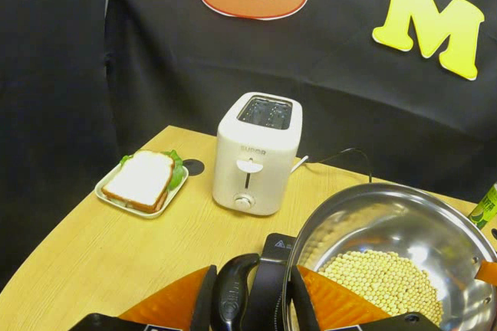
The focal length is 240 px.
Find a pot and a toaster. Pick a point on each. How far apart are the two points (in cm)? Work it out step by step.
Pot: at (409, 253), depth ≈ 22.8 cm
Toaster: at (257, 153), depth ≈ 33.3 cm
Gap across the image ≈ 22.0 cm
Depth gap = 33.3 - 22.8 = 10.5 cm
Straight-line distance = √(gap across the image² + depth gap²) = √(22.0² + 10.5²) = 24.4 cm
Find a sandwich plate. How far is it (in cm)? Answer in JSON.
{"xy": [144, 184], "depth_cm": 36.3}
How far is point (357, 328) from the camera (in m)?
0.067
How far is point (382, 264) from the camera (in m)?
0.215
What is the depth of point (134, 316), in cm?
7.5
